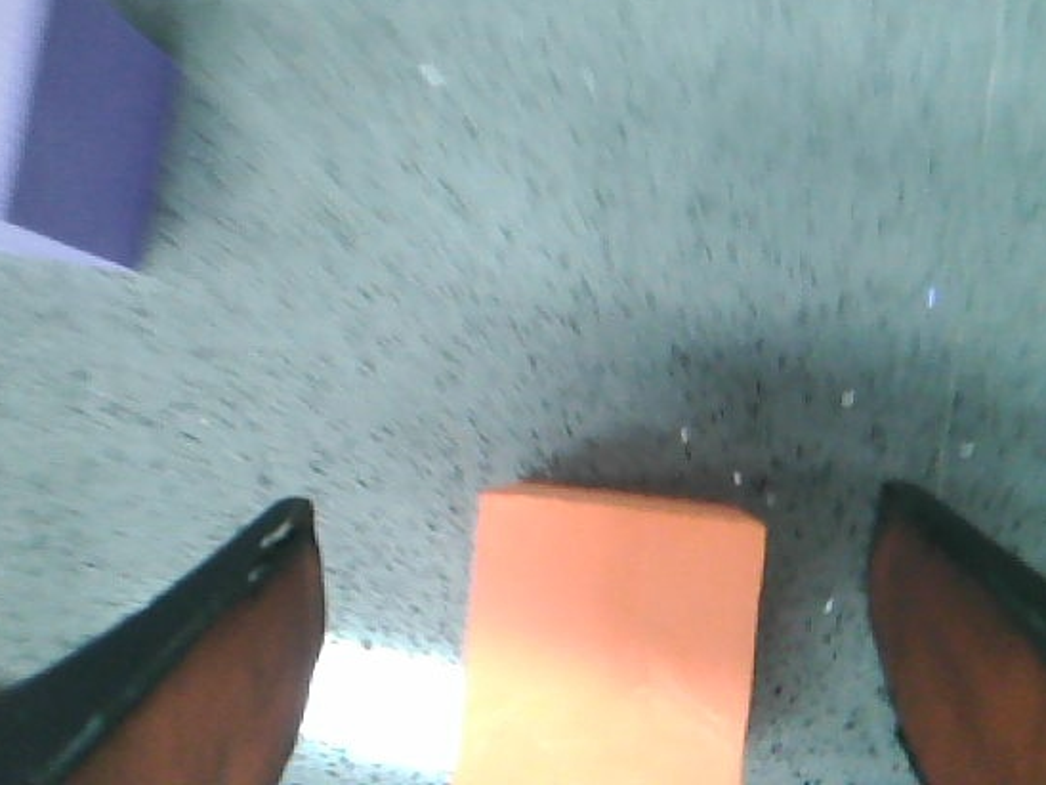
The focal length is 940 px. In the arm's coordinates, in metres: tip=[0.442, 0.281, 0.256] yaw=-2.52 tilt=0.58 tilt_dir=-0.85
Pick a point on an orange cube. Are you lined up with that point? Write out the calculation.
Orange cube: at (609, 646)
Going straight down, the gripper lands at: (639, 545)
Gap right in the image ≈ -0.006 m
Gap up in the image ≈ -0.019 m
Image right, in the arm's axes = (cos(yaw), sin(yaw)) = (cos(-2.52), sin(-2.52)) = (-0.813, -0.582)
Image up, in the arm's axes = (-sin(yaw), cos(yaw)) = (0.582, -0.813)
Move = gap right × image right + gap up × image up = -0.006 × (-0.813, -0.582) + (-0.019) × (0.582, -0.813) = (-0.006, 0.019) m
New position = tip + move = (0.442, 0.281) + (-0.006, 0.019) = (0.436, 0.300) m
Length of the move = √((-0.006)² + 0.019²) = 0.01992 m
Lined up (within 0.02 m)? 0.01992 < 0.02, so yes
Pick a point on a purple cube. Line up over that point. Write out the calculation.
Purple cube: at (79, 86)
Going straight down, the gripper lands at: (639, 545)
Gap right in the image ≈ -0.126 m
Gap up in the image ≈ 0.105 m
Image right, in the arm's axes = (cos(yaw), sin(yaw)) = (cos(-2.52), sin(-2.52)) = (-0.813, -0.582)
Image up, in the arm's axes = (-sin(yaw), cos(yaw)) = (0.582, -0.813)
Move = gap right × image right + gap up × image up = -0.126 × (-0.813, -0.582) + 0.105 × (0.582, -0.813) = (0.164, -0.012) m
New position = tip + move = (0.442, 0.281) + (0.164, -0.012) = (0.606, 0.269) m
Length of the move = √(0.164² + (-0.012)²) = 0.164 m
Lined up before the move (within 0.02 m)? 0.164 ≥ 0.02, so no
